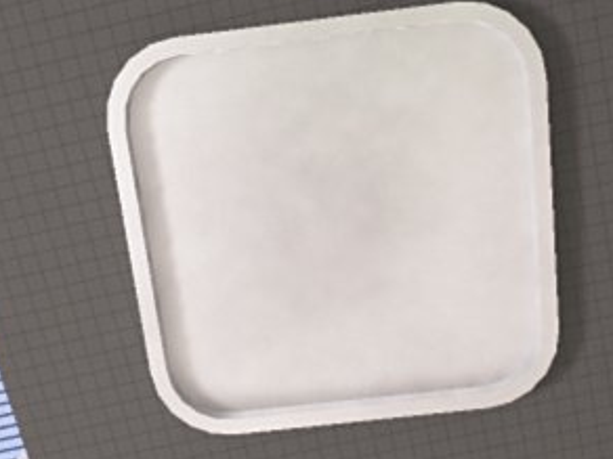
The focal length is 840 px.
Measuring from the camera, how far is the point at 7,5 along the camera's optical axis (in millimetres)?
389

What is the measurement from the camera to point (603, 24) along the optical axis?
1.257 ft

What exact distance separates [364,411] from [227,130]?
0.149 metres

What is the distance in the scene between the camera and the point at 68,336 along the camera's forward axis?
414 mm

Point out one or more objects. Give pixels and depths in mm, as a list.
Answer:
- tray [341, 216]: 398 mm

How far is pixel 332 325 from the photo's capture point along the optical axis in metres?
0.407

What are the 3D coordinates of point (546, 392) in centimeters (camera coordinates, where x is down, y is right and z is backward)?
(8.2, 12.0, -41.3)

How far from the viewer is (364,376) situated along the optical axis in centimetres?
41.0

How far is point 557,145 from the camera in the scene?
0.392 metres

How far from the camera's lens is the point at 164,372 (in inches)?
15.84

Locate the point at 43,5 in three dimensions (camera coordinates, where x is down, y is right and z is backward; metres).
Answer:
(-0.100, -0.118, -0.388)

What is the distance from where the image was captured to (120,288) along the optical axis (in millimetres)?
409
